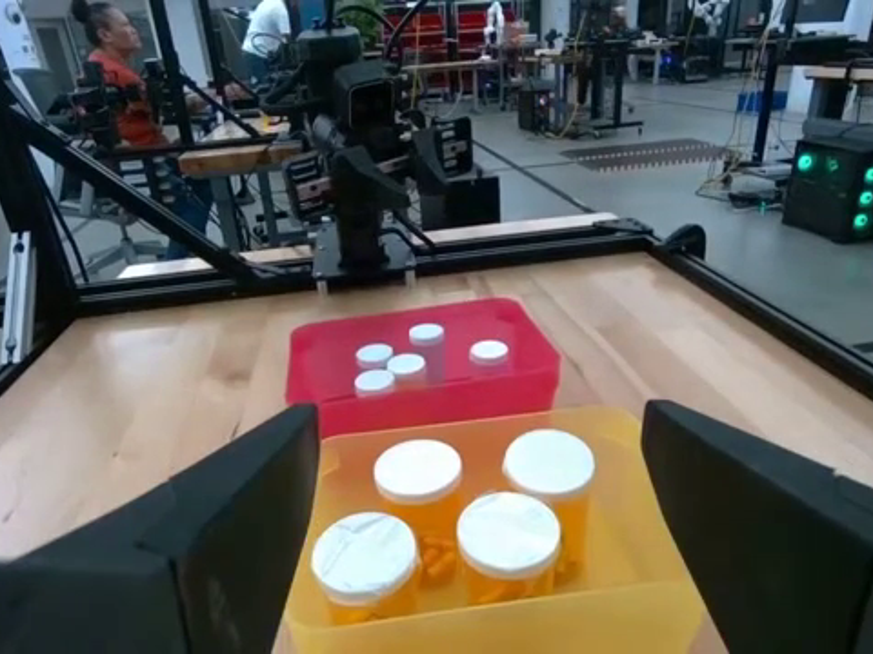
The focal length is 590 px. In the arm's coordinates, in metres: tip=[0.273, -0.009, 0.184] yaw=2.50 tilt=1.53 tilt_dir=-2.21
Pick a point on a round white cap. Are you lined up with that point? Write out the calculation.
Round white cap: pixel (421, 464)
Going straight down, the gripper lands: below the picture
Offset right in the picture ≈ -0.029 m
Offset up in the picture ≈ 0.161 m
Picture right, in the arm's axes = (cos(yaw), sin(yaw)) = (cos(2.50), sin(2.50)) = (-0.801, 0.598)
Picture up, in the arm's axes = (-sin(yaw), cos(yaw)) = (-0.598, -0.801)
Move = offset right * picture right + offset up * picture up = -0.029 * (-0.801, 0.598) + 0.161 * (-0.598, -0.801) = (-0.073, -0.146) m
Goal = tip + move = (0.273, -0.009) + (-0.073, -0.146) = (0.200, -0.155) m
Distance to move = sqrt((-0.073)^2 + (-0.146)^2) = 0.163 m
Lined up (within 0.02 m)? 0.163 >= 0.02, so no
